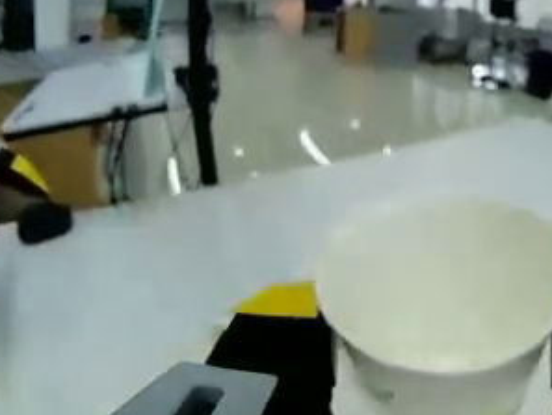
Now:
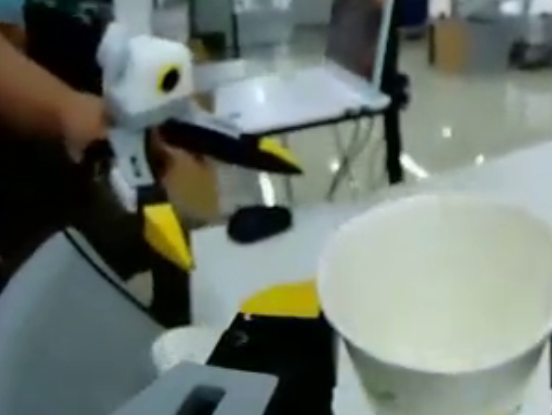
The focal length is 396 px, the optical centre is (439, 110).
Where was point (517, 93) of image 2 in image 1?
[425, 87]
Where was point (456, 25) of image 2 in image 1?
[368, 13]
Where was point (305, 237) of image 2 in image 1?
[80, 243]
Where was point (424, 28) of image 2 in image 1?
[335, 15]
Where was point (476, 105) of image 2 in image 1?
[378, 97]
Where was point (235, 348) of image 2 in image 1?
on the gripper
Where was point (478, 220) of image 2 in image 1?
moved
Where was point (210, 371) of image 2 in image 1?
on the gripper
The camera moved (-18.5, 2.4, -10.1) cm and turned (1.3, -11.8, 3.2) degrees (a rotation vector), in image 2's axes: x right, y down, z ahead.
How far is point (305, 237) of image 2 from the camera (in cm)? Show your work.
Same point in image 1: (80, 243)
Lens distortion: too large to triangulate
Estimated depth ≈ 50.0 cm
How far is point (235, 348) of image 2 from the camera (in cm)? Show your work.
Same point in image 1: it moves with the camera, so can't triangulate
Estimated depth ≈ 6.5 cm
